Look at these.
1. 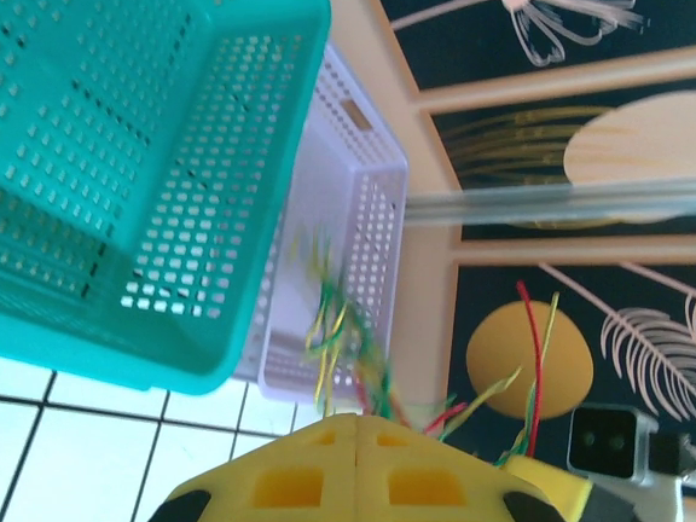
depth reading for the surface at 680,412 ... 60.8cm.
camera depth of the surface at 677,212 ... 69.2cm.
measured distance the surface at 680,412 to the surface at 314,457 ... 70.8cm.
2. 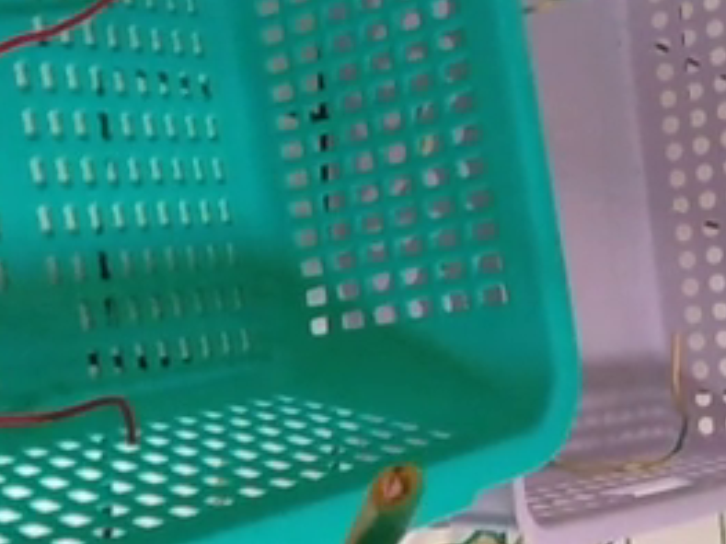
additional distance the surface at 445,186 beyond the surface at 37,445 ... 5.3cm.
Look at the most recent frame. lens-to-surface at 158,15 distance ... 38.3cm.
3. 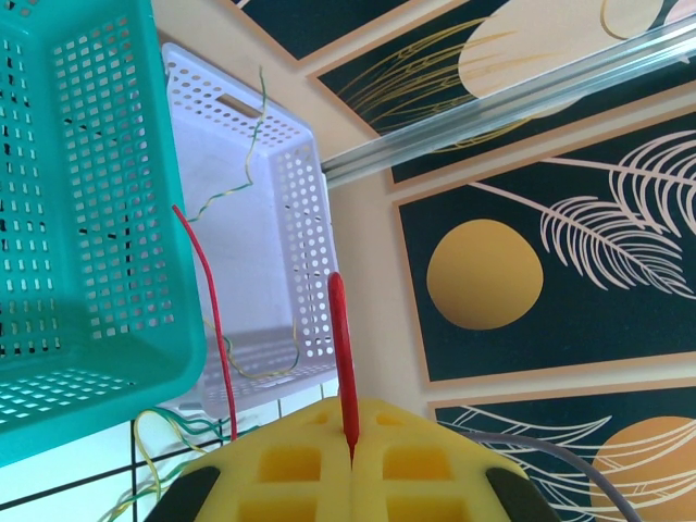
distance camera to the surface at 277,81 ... 57.4cm.
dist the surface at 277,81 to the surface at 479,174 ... 35.3cm.
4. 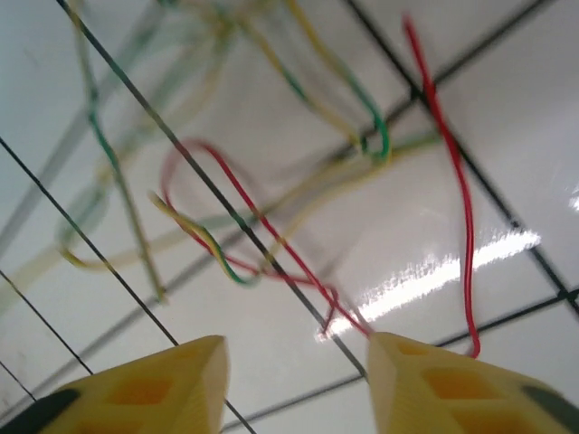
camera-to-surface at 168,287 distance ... 21.5cm.
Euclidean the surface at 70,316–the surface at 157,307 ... 8.6cm.
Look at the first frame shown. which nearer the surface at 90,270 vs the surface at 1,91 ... The surface at 1,91.
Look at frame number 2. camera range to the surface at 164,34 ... 38.2cm.
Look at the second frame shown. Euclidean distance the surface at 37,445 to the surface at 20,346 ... 3.3cm.
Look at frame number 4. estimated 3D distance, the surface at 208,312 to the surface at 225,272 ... 3.3cm.
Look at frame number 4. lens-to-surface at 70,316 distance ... 25.9cm.
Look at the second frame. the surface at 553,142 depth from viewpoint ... 54.5cm.
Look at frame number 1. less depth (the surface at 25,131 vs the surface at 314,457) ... The surface at 314,457.
